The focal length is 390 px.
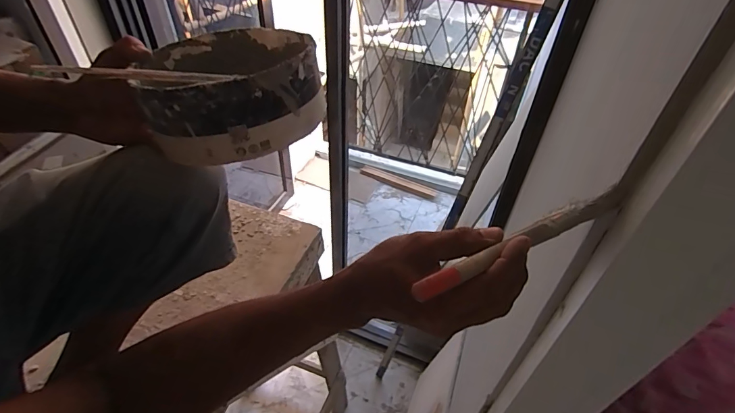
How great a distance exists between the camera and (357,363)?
1753 millimetres

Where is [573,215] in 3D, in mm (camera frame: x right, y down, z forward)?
(159, 7, 301)

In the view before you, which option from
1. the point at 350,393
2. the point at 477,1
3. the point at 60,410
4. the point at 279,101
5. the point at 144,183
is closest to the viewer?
the point at 60,410

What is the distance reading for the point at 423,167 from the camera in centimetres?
272.3

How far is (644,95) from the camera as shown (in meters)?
0.58

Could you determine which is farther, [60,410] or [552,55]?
[552,55]

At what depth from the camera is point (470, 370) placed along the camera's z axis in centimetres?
120.4

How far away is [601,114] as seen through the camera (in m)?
0.63

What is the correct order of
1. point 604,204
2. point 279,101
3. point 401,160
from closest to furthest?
point 604,204, point 279,101, point 401,160

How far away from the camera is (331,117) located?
120.0 cm

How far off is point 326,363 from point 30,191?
1.15m

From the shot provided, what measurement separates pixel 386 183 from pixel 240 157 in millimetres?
2311

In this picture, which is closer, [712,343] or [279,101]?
[279,101]

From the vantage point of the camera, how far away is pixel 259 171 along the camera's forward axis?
2.68m

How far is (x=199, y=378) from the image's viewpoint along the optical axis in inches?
11.88

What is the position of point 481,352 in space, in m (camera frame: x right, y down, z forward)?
(0.358, 0.460, 1.226)

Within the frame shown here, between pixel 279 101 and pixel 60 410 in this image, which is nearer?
pixel 60 410

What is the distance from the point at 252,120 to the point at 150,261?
237 mm

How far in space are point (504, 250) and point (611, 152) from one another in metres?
0.48

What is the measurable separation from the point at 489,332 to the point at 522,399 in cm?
74.7

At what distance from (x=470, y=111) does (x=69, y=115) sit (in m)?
2.19

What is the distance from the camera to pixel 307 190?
8.501 feet

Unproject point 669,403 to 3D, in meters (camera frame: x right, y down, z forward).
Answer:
(1.128, 0.739, 1.459)
